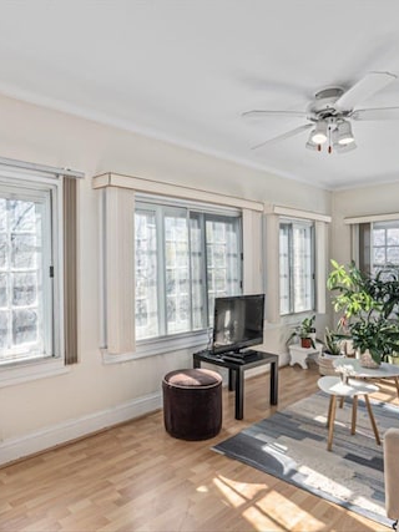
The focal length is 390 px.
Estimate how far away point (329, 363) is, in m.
4.59
